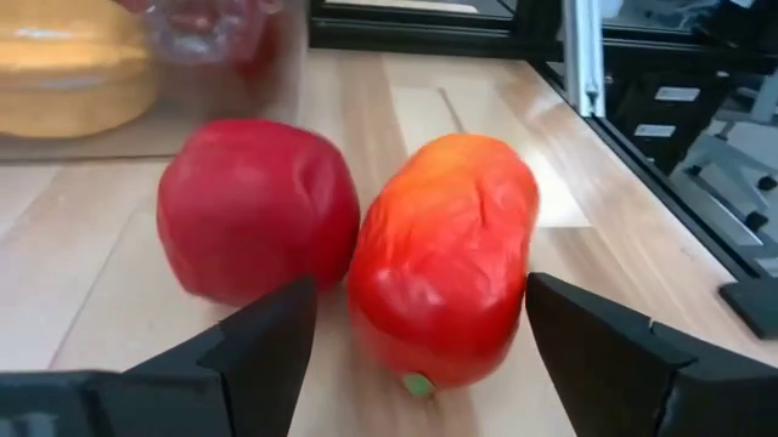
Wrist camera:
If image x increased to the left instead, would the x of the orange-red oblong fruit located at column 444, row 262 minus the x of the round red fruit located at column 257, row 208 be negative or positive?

Negative

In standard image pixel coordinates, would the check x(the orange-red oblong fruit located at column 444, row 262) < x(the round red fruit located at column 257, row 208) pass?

No

